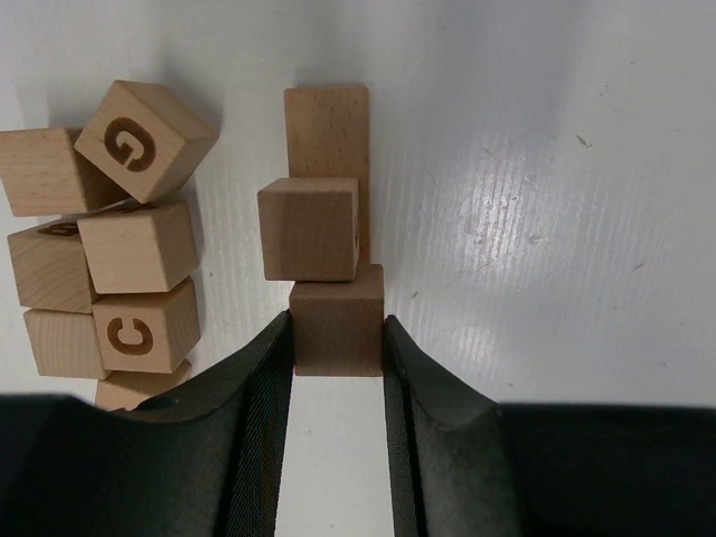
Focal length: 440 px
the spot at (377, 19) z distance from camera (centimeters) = 15.5
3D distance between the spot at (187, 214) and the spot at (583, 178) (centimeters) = 16.0
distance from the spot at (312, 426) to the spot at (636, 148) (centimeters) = 18.6
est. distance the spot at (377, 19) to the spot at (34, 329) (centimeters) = 18.0
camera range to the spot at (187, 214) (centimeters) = 18.2
